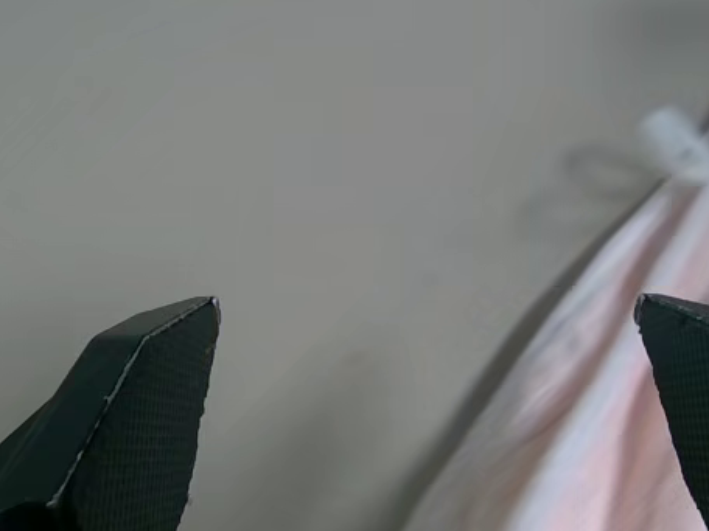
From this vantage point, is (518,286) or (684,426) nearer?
(684,426)

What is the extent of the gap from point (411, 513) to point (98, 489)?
11.7 centimetres

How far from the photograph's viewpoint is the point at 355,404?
0.183 metres

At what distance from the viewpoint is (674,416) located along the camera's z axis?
0.297 ft

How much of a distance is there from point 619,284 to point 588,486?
7.8 cm

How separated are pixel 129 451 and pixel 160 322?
2.0 centimetres

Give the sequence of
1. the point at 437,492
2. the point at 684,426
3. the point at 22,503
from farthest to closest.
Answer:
the point at 437,492 → the point at 684,426 → the point at 22,503

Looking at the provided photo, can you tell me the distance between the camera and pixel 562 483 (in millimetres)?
169

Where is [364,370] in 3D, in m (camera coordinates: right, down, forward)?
(0.003, 0.033, 0.191)

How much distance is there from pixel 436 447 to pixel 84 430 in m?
0.130

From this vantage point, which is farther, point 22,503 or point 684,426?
point 684,426

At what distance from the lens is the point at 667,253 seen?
220mm

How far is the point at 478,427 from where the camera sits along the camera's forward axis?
181 millimetres

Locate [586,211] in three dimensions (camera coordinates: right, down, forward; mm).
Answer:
(91, -21, 237)

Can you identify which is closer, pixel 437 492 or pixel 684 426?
pixel 684 426

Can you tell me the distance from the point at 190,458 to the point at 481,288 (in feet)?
0.469

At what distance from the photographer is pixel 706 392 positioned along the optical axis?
8.2cm

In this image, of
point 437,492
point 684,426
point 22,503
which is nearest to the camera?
point 22,503

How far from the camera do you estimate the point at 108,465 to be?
0.065 m

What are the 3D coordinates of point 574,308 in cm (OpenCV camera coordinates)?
(7.6, 1.5, 20.9)

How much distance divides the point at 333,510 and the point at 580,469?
71 mm

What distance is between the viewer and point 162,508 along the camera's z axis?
0.078 meters

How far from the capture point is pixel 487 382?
0.191 metres
